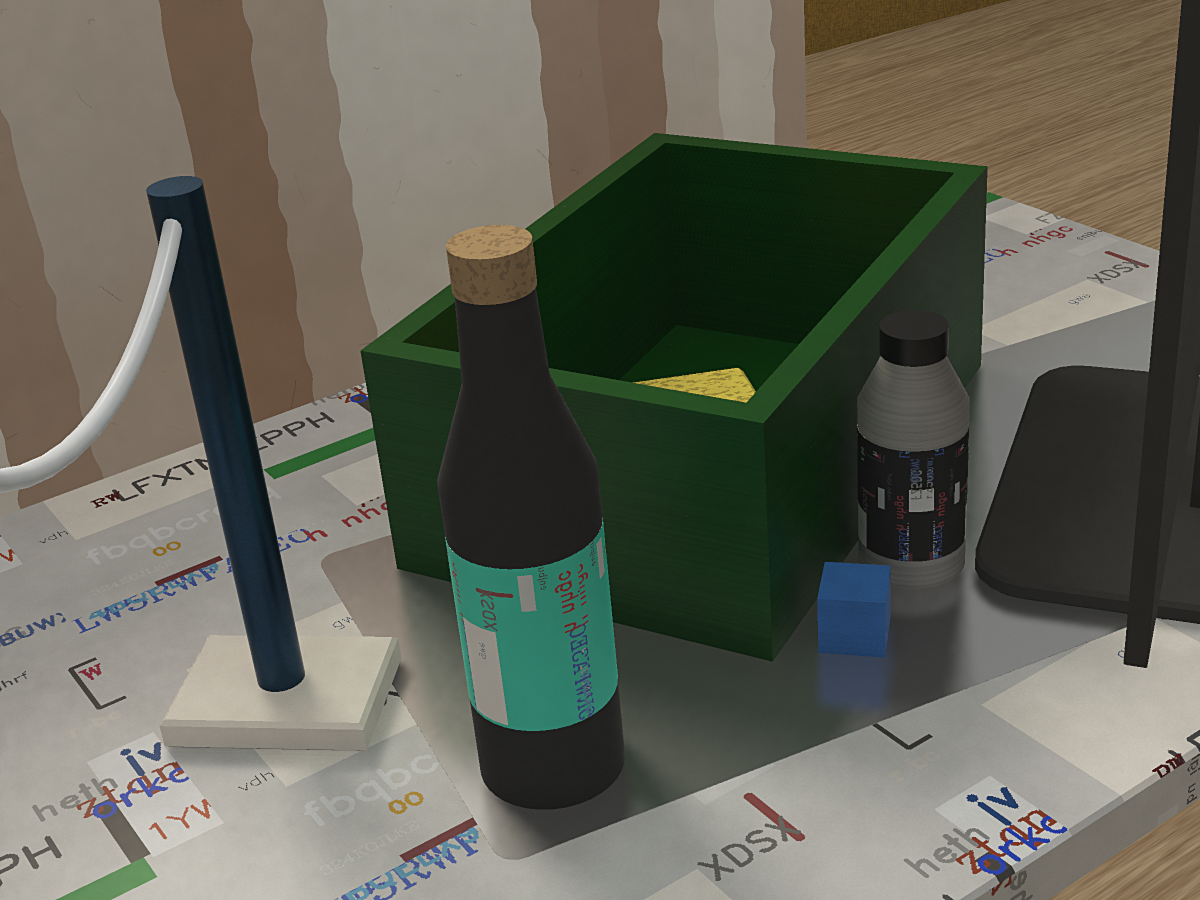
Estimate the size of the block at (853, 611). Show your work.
Physical span ≈ 4.0 cm
Edges: (851, 654), (856, 564)
Apparent span = √((856 − 851)² + (654 − 564)²) = 90 px
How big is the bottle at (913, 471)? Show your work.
Physical span ≈ 13.0 cm
Edges: (913, 310), (913, 588)
Apparent span = 588 − 310 = 278 px
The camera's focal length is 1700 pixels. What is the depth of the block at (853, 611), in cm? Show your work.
Distance from the camera = focal length × physical span ÷ apparent span = 1700 × 4.0 ÷ 90 = 75.6 cm
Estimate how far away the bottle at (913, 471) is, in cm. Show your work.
Distance from the camera = focal length × physical span ÷ apparent span = 1700 × 13.0 ÷ 278 = 79.5 cm
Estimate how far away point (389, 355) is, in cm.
77.1
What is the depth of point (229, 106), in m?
1.068
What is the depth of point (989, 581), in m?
0.779
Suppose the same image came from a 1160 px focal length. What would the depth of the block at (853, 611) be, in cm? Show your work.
Distance from the camera = focal length × physical span ÷ apparent span = 1160 × 4.0 ÷ 90 = 51.6 cm
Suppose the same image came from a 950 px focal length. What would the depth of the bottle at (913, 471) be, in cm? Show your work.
Distance from the camera = focal length × physical span ÷ apparent span = 950 × 13.0 ÷ 278 = 44.4 cm
